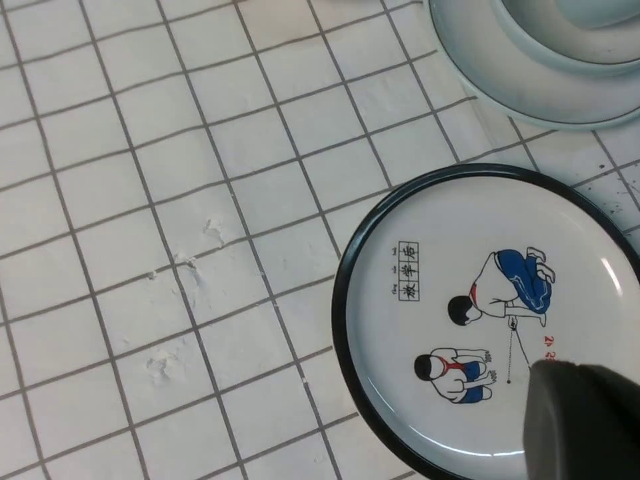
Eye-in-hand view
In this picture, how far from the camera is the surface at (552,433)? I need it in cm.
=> 8.8 centimeters
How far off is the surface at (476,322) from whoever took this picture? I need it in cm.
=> 35.5 centimeters
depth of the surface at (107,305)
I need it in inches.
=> 14.0 inches
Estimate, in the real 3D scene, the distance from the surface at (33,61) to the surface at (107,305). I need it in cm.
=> 16.8 centimeters
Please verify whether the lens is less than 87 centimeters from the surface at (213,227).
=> yes
